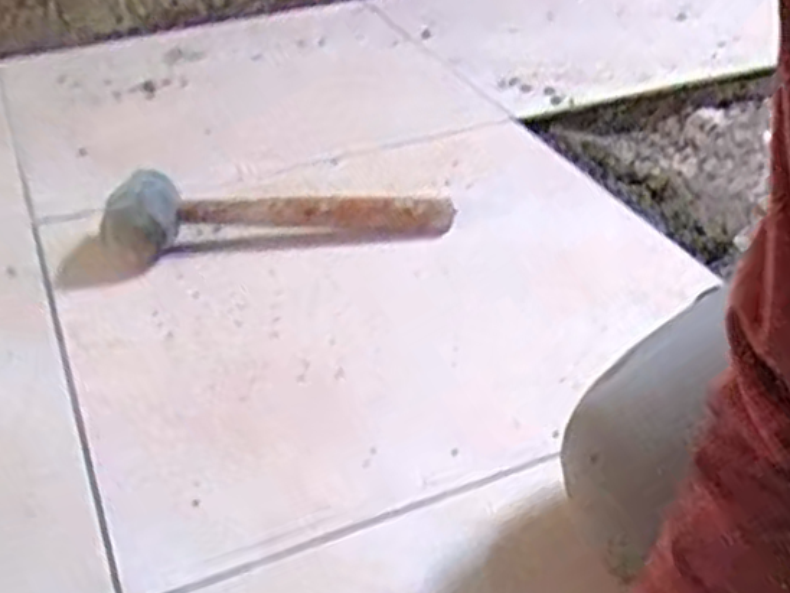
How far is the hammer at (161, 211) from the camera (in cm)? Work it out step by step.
Edges: (101, 215), (455, 215)
True span across the view ≈ 30.4 cm
Apparent span = 455 - 101 = 354 px
Focal length ≈ 960 px
Distance from the camera = focal length · true span / apparent span = 960 · 30.4 / 354 = 82.4 cm
